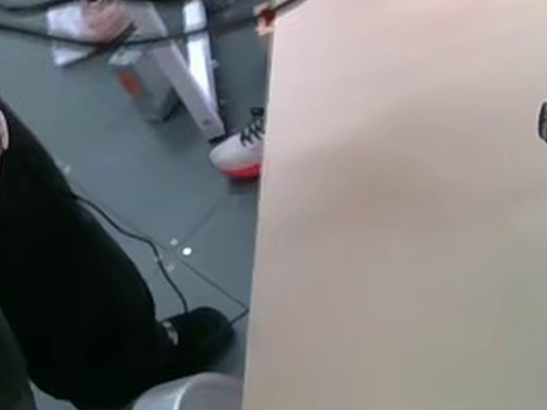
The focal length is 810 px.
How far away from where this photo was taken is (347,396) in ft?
1.094

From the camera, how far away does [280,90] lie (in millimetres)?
474

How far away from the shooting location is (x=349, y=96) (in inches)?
17.62

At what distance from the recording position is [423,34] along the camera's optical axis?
1.503 feet

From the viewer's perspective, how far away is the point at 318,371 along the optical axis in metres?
0.347

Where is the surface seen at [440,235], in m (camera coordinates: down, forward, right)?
(0.012, 0.367, 0.072)

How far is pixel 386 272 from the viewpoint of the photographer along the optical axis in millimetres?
365

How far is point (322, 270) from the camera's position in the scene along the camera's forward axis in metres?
0.380

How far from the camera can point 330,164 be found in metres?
0.421

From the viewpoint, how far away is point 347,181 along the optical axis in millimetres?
409
